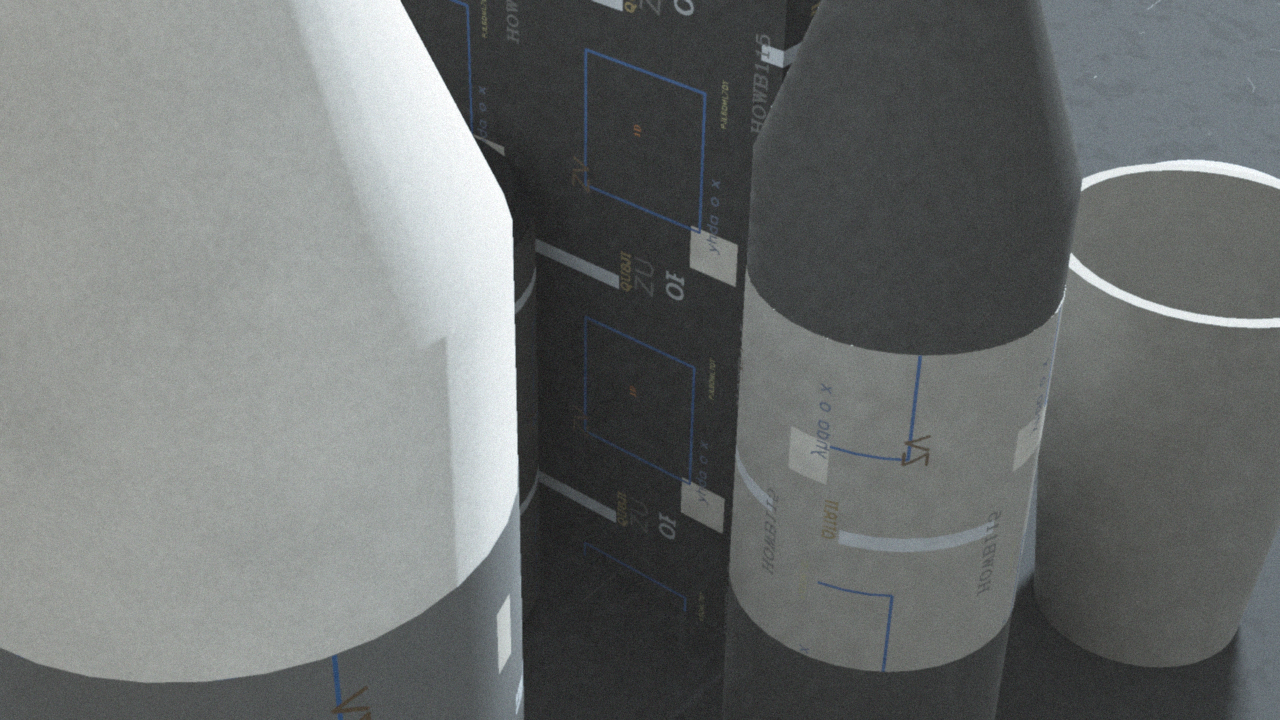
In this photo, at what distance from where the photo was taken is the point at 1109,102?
687 millimetres

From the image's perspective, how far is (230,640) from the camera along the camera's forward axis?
0.213m

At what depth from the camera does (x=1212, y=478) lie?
0.402 m

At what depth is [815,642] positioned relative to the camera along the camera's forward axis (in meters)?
0.379

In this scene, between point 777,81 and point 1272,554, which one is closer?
point 777,81

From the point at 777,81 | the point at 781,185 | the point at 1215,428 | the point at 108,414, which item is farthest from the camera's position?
the point at 1215,428

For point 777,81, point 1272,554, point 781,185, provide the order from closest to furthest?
point 781,185
point 777,81
point 1272,554

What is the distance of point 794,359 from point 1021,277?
4.4 centimetres

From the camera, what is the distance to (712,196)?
388mm

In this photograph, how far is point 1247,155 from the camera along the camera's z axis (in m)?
0.655

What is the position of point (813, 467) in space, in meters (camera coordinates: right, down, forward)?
(0.032, 0.020, 0.358)

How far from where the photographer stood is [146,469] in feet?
0.651

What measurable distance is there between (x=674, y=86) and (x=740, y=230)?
0.105 ft

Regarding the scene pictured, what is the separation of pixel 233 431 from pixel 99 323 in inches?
0.68

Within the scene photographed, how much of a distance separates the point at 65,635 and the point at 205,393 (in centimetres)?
3.8

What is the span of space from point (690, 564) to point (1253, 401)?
0.131 meters

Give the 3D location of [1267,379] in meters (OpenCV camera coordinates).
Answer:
(0.126, 0.004, 0.385)

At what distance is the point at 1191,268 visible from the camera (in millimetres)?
441

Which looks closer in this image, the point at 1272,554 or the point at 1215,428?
the point at 1215,428

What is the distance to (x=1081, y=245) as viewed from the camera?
430mm

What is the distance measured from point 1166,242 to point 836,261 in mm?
138

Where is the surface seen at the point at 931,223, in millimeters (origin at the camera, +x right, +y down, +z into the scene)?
(49, -23, 324)

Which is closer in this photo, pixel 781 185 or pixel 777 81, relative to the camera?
pixel 781 185
